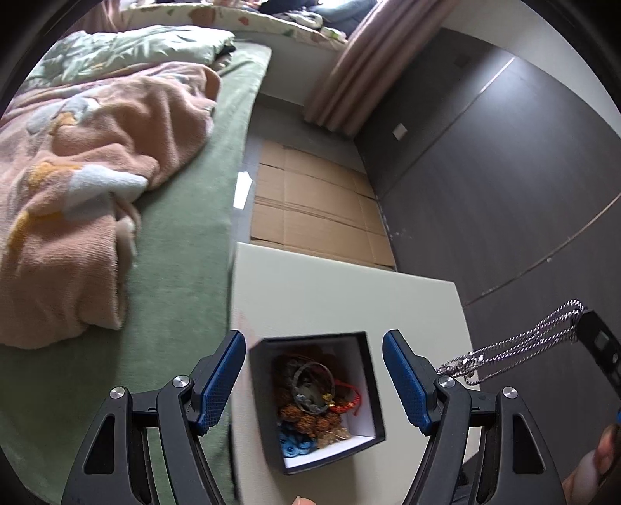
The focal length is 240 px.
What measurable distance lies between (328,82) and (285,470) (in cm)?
160.5

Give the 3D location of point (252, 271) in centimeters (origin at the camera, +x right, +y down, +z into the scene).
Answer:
(-6.9, 0.2, 26.9)

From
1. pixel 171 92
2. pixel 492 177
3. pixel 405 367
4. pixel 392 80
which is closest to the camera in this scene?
pixel 405 367

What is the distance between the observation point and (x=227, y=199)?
0.31 meters

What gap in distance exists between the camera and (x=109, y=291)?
145mm

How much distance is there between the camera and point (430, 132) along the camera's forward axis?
0.95 metres

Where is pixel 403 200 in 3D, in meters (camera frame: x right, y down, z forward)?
(0.462, -0.352, 1.115)

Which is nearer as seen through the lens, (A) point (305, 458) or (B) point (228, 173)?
(A) point (305, 458)

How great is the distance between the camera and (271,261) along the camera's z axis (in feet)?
0.94

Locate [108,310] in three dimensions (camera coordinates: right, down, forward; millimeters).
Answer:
(-174, 35, 147)

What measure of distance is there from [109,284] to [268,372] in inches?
5.97

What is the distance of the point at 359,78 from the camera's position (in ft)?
3.56

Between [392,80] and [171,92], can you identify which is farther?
[392,80]

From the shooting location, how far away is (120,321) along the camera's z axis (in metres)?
0.17

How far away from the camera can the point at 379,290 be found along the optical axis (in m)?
0.35

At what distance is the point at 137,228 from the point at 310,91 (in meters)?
1.60

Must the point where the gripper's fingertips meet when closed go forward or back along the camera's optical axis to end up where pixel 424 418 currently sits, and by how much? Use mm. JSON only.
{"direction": "back", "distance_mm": 66}

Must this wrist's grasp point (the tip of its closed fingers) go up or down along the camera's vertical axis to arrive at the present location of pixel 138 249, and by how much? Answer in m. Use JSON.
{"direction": "up", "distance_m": 0.057}

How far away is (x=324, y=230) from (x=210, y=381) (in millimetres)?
961

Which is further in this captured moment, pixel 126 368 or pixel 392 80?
pixel 392 80

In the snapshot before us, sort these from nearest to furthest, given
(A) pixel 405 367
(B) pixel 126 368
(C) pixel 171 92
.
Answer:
(A) pixel 405 367 → (B) pixel 126 368 → (C) pixel 171 92

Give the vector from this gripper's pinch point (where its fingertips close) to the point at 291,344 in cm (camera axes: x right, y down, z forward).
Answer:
(-1.9, 3.4, 8.1)

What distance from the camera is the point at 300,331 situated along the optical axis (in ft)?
0.86

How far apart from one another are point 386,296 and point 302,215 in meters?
0.72

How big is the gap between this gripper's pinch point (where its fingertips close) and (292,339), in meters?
0.07

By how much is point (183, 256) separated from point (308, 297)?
6.10 inches

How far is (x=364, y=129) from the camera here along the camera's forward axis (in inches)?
59.42
